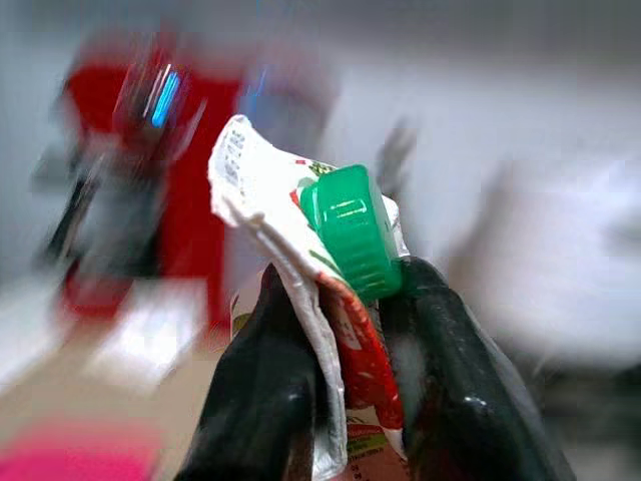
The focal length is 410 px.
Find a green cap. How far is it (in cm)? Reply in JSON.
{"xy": [344, 207], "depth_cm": 7.2}
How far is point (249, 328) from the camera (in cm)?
6.3
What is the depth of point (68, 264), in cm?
43.3
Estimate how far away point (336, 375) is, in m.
0.063
